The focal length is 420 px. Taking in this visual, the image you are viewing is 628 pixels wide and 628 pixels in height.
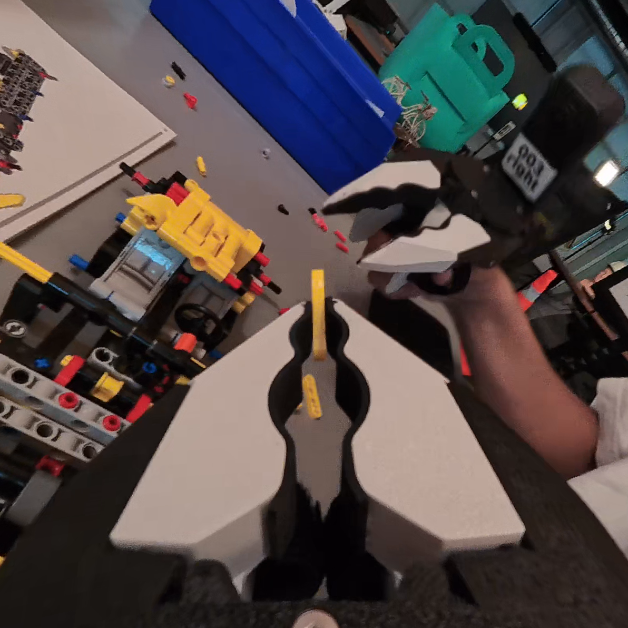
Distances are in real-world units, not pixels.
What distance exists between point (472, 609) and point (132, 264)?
0.198m

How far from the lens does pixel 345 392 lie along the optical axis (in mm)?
107

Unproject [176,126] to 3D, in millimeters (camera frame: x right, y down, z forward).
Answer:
(-113, -153, 365)

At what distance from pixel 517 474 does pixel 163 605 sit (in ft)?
0.194

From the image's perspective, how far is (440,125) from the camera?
1.289 m

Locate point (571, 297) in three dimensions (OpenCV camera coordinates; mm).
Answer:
(2502, -144, 4081)

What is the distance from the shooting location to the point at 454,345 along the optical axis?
52.0cm

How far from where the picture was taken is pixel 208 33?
46.0 cm

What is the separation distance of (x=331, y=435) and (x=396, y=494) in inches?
8.21

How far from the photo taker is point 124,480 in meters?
0.072

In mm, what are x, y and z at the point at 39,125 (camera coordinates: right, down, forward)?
(-155, -105, 253)

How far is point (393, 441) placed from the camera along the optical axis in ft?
0.259

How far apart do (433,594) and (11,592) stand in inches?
2.24

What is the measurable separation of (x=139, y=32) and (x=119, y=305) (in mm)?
356

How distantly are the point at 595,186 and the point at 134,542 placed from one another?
1430mm

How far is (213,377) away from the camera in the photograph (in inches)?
3.81

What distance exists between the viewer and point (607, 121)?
24.6 centimetres

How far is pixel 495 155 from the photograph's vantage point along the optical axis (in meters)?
2.361
